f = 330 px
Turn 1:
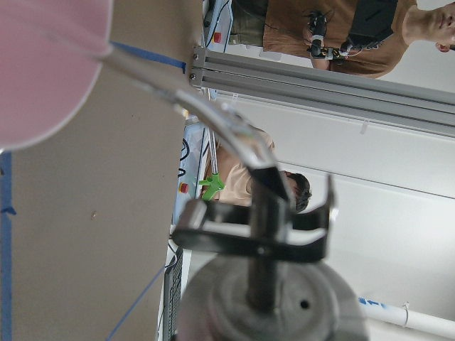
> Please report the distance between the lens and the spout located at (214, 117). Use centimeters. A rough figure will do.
20 cm
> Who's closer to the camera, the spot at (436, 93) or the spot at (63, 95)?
The spot at (63, 95)
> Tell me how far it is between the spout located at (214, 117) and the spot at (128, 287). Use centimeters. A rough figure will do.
40 cm
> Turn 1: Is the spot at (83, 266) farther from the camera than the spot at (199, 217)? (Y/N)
Y
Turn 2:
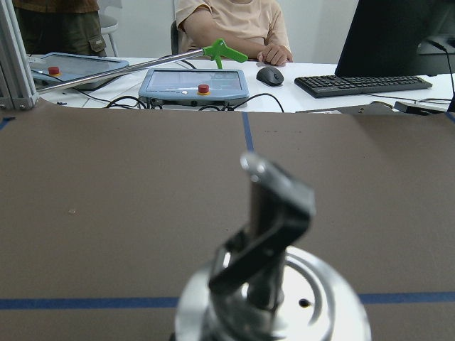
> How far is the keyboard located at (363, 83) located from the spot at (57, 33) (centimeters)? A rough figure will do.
126 cm
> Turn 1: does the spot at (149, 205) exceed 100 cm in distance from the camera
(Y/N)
N
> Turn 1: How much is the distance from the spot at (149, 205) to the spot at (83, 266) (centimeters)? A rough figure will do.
17 cm
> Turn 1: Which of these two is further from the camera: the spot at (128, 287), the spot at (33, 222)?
The spot at (128, 287)
